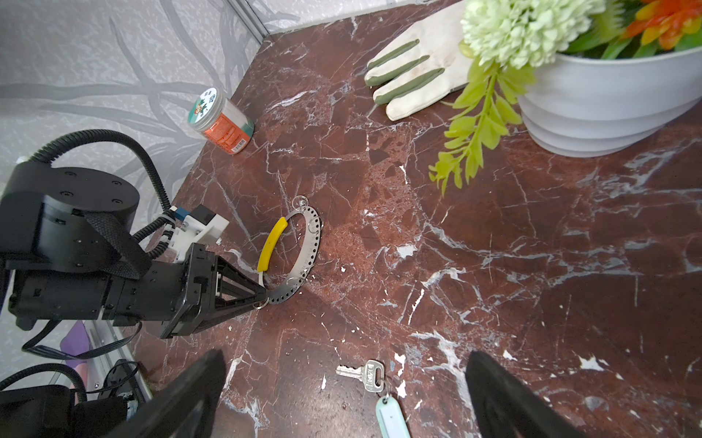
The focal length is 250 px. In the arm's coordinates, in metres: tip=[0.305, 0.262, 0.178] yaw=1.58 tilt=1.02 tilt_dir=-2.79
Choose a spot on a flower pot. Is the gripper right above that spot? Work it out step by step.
Flower pot: at (596, 105)
Going straight down, the gripper lands at: (427, 355)
Error right in the image ≈ 0.144 m
Error up in the image ≈ 0.135 m
Image right, in the arm's axes = (cos(yaw), sin(yaw)) = (cos(1.58), sin(1.58)) = (-0.009, 1.000)
Image up, in the arm's axes = (-sin(yaw), cos(yaw)) = (-1.000, -0.009)
Move = error right × image right + error up × image up = 0.144 × (-0.009, 1.000) + 0.135 × (-1.000, -0.009) = (-0.136, 0.143) m
Target = tip + move = (0.305, 0.262) + (-0.136, 0.143) = (0.169, 0.405) m
Distance to move = √((-0.136)² + 0.143²) = 0.197 m
Lined up (within 0.02 m)? 0.197 ≥ 0.02, so no
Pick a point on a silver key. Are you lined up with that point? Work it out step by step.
Silver key: at (364, 373)
Going straight down, the gripper lands at: (427, 355)
Error right in the image ≈ -0.063 m
Error up in the image ≈ -0.013 m
Image right, in the arm's axes = (cos(yaw), sin(yaw)) = (cos(1.58), sin(1.58)) = (-0.009, 1.000)
Image up, in the arm's axes = (-sin(yaw), cos(yaw)) = (-1.000, -0.009)
Move = error right × image right + error up × image up = -0.063 × (-0.009, 1.000) + (-0.013) × (-1.000, -0.009) = (0.014, -0.063) m
Target = tip + move = (0.305, 0.262) + (0.014, -0.063) = (0.319, 0.199) m
Distance to move = √(0.014² + (-0.063)²) = 0.065 m
Lined up (within 0.02 m)? 0.065 ≥ 0.02, so no
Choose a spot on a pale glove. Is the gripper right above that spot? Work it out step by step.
Pale glove: at (425, 64)
Going straight down, the gripper lands at: (427, 355)
Error right in the image ≈ 0.055 m
Error up in the image ≈ 0.322 m
Image right, in the arm's axes = (cos(yaw), sin(yaw)) = (cos(1.58), sin(1.58)) = (-0.009, 1.000)
Image up, in the arm's axes = (-sin(yaw), cos(yaw)) = (-1.000, -0.009)
Move = error right × image right + error up × image up = 0.055 × (-0.009, 1.000) + 0.322 × (-1.000, -0.009) = (-0.322, 0.052) m
Target = tip + move = (0.305, 0.262) + (-0.322, 0.052) = (-0.017, 0.314) m
Distance to move = √((-0.322)² + 0.052²) = 0.326 m
Lined up (within 0.02 m)? 0.326 ≥ 0.02, so no
